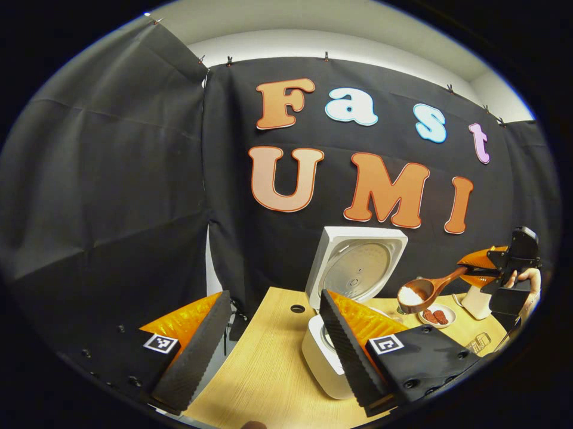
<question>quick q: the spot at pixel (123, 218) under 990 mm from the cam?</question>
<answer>yes</answer>
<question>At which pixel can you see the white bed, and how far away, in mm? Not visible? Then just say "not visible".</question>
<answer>not visible</answer>
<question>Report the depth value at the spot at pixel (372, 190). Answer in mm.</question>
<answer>704</answer>
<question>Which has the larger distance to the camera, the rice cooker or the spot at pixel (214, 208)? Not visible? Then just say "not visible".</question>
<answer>spot at pixel (214, 208)</answer>
